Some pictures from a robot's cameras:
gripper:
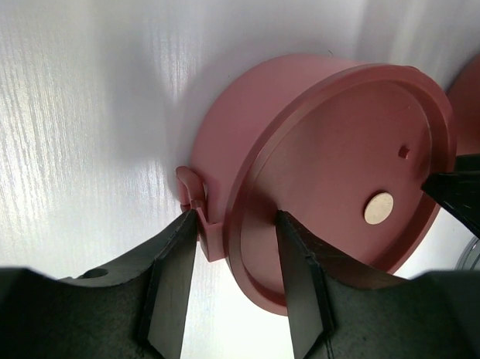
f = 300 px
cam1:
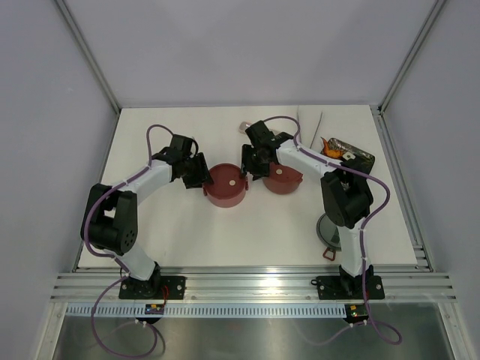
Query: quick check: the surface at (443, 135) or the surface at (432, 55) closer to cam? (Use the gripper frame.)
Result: the surface at (443, 135)
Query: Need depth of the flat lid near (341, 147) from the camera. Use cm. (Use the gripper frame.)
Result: ~14.5 cm
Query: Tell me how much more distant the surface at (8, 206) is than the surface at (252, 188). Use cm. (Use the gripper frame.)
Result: ~2.2 cm
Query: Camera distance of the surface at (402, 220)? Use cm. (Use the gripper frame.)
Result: ~19.0 cm
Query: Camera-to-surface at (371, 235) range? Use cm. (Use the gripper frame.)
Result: ~18.3 cm
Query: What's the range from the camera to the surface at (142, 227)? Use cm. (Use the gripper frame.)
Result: ~18.8 cm
